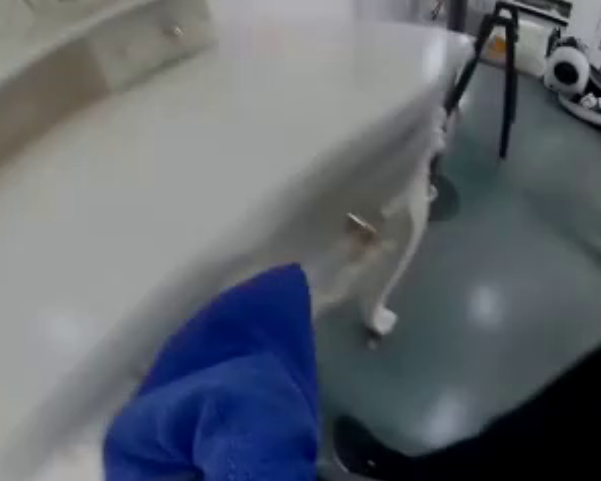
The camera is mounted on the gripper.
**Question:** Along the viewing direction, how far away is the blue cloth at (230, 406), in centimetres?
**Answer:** 8.0 cm.

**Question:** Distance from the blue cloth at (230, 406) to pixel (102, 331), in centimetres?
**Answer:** 7.0 cm.

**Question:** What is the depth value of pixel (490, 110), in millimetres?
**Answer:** 1790 mm.

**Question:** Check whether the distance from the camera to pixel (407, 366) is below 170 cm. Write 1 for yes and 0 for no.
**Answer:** 1

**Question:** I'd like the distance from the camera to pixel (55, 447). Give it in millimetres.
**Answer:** 91 mm.

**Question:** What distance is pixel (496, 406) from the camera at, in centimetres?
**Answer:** 74.7 cm.

